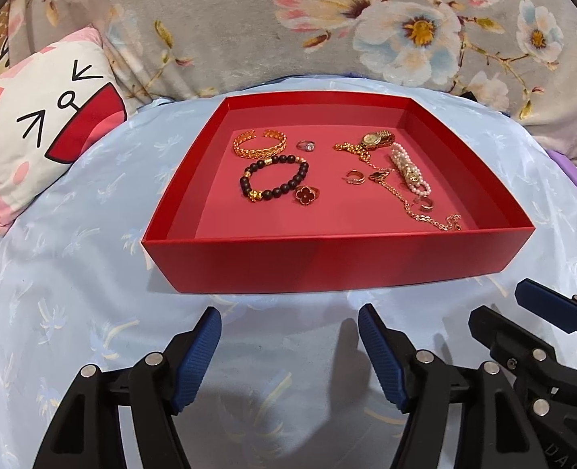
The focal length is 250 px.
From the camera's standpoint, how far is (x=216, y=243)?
108 mm

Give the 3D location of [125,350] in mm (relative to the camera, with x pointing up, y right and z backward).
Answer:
(-69, -99, -113)

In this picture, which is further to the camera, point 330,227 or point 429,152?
point 429,152

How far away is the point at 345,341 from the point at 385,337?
0.04 m

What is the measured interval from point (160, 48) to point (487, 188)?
1.855 ft

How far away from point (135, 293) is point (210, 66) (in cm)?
44.9

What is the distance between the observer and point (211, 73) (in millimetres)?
403

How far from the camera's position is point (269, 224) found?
7.13 inches

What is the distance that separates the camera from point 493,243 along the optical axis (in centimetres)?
11.1

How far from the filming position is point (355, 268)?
0.12 metres

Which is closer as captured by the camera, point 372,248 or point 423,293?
point 372,248

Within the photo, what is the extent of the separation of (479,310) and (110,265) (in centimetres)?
24.6

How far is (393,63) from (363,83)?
0.09 meters

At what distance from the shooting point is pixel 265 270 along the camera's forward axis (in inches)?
4.87

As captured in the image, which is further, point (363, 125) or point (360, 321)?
point (363, 125)

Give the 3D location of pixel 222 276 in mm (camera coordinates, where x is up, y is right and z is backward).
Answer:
(-22, -35, -127)

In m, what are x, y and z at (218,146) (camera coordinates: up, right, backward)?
(0.091, -0.073, -0.239)

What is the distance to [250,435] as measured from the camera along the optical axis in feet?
0.28

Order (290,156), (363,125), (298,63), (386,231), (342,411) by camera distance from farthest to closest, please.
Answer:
(298,63) → (363,125) → (290,156) → (386,231) → (342,411)

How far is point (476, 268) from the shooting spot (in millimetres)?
130

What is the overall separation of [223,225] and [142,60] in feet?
1.55

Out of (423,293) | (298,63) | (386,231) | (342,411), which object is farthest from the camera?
(298,63)

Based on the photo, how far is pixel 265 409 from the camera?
96 millimetres
